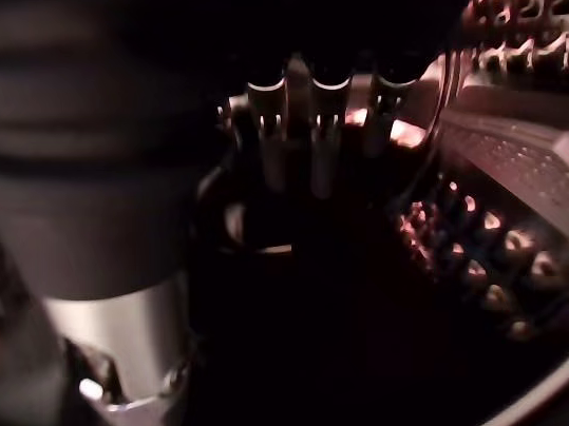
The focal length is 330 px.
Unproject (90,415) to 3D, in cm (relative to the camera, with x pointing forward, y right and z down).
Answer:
(10.0, -6.1, 6.4)

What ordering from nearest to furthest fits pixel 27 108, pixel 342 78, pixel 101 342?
pixel 27 108
pixel 101 342
pixel 342 78

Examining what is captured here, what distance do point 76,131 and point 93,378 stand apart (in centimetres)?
5.3

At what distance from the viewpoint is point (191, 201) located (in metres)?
0.065

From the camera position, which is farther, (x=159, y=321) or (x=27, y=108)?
(x=159, y=321)

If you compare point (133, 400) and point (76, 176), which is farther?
point (133, 400)

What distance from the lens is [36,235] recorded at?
5.7 cm

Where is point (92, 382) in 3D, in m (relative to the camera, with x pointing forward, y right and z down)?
(0.070, -0.042, 0.037)

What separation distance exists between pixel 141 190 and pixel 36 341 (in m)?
0.084

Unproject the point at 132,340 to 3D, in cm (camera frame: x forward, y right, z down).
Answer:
(6.9, -3.3, 2.7)

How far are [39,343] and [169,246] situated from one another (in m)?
0.074

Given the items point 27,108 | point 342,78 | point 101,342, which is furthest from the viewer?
point 342,78

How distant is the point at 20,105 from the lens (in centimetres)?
4.6

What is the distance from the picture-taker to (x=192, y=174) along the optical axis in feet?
0.203

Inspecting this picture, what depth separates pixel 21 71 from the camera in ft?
0.144

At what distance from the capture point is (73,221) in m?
0.056

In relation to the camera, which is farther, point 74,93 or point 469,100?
point 469,100

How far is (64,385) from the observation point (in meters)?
0.101

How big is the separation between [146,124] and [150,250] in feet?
0.078

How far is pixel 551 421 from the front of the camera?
8.0 centimetres

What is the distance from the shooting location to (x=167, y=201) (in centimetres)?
6.1
